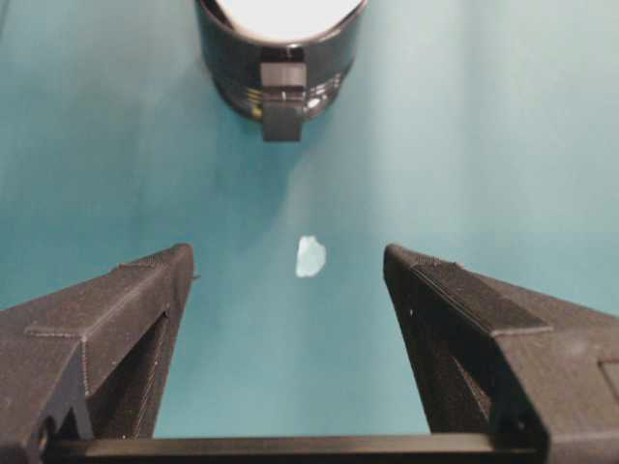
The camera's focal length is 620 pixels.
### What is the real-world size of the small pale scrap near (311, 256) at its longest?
I'd guess 0.7 in.

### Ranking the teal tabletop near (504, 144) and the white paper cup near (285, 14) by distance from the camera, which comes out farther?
The teal tabletop.

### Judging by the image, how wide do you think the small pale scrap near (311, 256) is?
Roughly 0.5 in.

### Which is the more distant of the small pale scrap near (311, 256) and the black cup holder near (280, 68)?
I'd go with the small pale scrap.

